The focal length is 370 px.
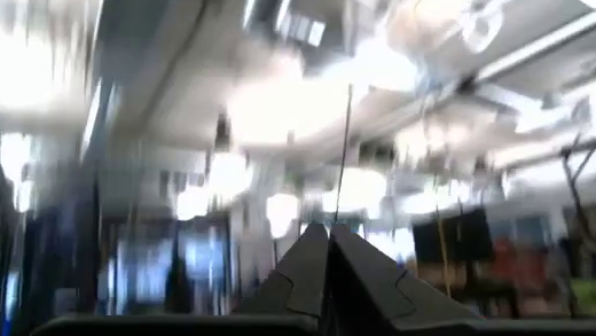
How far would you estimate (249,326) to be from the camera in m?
0.036

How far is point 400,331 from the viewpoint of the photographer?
0.053 meters

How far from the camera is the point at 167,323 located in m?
0.035

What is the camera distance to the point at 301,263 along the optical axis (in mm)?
77

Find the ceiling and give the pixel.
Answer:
[303,160]

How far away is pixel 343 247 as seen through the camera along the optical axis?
8.6cm

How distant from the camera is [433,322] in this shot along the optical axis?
54mm

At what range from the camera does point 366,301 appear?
6.7cm

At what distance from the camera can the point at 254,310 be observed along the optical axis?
0.059m
